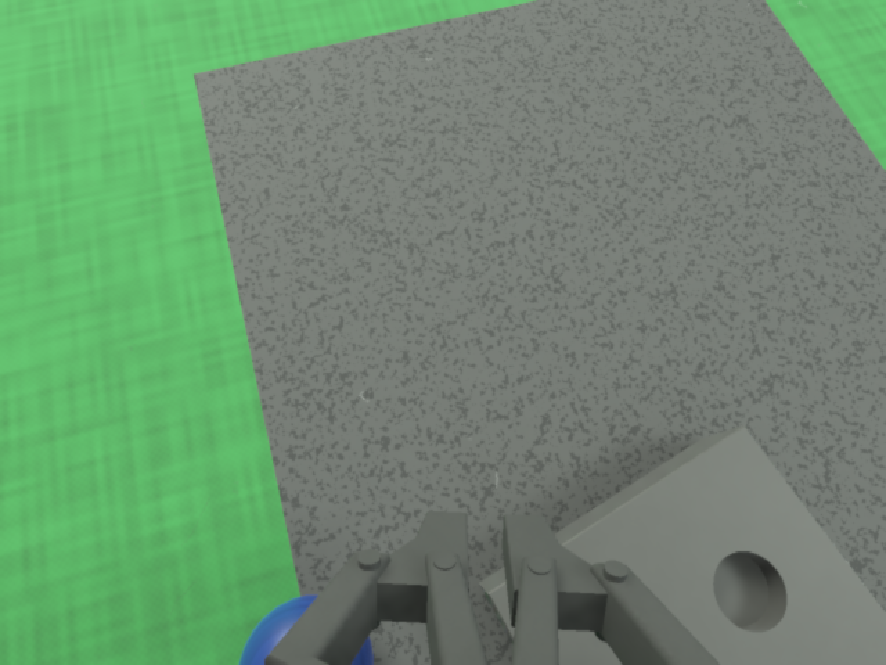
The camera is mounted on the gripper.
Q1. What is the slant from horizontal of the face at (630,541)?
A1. About 0°

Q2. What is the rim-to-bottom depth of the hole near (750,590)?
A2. About 0.009 m

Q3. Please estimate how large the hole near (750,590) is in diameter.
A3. About 0.021 m

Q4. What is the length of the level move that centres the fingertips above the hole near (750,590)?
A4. About 0.082 m

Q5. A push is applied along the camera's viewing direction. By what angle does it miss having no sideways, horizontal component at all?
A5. About 20°

